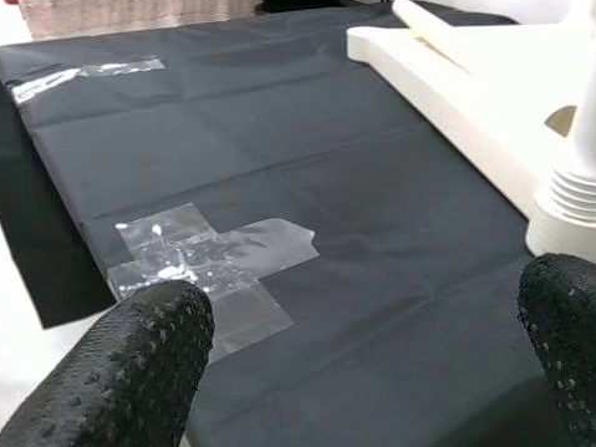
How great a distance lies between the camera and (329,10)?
0.901 meters

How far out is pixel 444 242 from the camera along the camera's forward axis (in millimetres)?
306

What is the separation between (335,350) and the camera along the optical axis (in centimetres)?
23.4

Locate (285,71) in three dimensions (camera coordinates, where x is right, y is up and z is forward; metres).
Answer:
(-0.013, 0.179, 0.601)

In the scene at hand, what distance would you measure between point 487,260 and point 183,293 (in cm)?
23.8

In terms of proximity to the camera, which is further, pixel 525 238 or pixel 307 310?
pixel 525 238

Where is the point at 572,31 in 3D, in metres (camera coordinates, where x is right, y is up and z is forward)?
(0.382, 0.267, 0.679)

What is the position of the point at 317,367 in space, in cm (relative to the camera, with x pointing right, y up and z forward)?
(1.0, -6.5, 22.5)

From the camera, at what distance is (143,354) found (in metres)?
0.072

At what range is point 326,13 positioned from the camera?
890 millimetres

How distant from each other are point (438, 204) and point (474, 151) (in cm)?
8.3

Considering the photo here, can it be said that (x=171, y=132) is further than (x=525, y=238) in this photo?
Yes

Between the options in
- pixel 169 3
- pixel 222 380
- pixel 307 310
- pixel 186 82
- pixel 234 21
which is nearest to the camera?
pixel 222 380

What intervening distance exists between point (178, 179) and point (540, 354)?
12.79 inches

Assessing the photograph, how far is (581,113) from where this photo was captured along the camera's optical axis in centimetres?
26.1

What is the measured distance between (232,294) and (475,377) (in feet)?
0.427

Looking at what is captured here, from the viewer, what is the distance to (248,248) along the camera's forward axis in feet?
1.001

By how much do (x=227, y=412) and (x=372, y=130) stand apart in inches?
12.44

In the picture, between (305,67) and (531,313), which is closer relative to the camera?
(531,313)

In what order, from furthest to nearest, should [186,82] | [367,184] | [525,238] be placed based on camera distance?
1. [186,82]
2. [367,184]
3. [525,238]

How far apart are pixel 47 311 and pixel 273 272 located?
847 mm

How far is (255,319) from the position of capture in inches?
9.95

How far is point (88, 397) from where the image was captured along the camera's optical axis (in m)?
0.063
